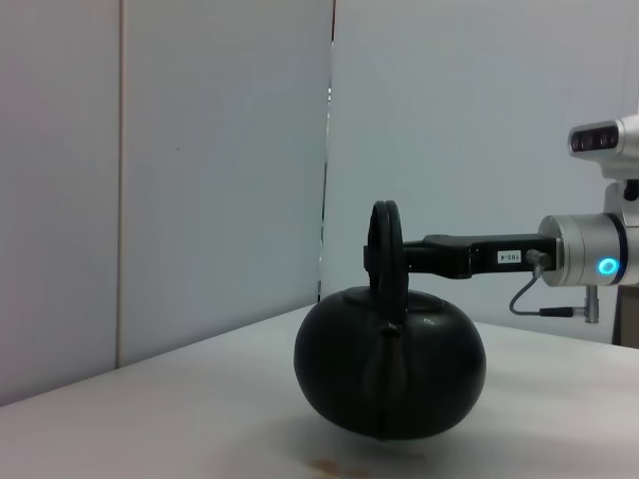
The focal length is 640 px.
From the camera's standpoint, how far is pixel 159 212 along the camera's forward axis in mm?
643

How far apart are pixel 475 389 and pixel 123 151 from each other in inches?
14.81

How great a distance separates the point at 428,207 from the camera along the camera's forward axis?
87.6 centimetres

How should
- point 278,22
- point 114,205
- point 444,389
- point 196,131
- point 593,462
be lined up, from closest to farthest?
point 444,389
point 593,462
point 114,205
point 196,131
point 278,22

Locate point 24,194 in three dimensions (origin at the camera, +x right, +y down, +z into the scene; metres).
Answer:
(-0.233, -0.036, 0.513)

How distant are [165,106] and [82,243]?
163 mm

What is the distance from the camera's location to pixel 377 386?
39.5 cm

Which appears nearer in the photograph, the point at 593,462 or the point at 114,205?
the point at 593,462

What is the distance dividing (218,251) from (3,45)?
1.045 feet

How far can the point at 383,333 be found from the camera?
0.397 m

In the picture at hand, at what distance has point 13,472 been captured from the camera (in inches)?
15.99

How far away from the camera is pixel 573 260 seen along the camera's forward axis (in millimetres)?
473

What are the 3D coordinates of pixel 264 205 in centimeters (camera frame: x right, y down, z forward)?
(-6.9, -4.3, 80.3)

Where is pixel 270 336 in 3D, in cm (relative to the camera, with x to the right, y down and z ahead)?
(-5.6, 11.2, 74.3)

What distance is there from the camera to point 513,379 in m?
0.626

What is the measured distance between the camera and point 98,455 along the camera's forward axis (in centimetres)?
43.4

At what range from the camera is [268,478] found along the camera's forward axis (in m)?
0.412

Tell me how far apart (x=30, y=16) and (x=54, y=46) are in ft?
0.094

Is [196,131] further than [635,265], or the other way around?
[196,131]

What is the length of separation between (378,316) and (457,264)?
8.8cm

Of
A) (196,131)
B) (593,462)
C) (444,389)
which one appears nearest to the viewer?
(444,389)

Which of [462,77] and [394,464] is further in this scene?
[462,77]

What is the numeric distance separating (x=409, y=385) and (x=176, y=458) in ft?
0.545
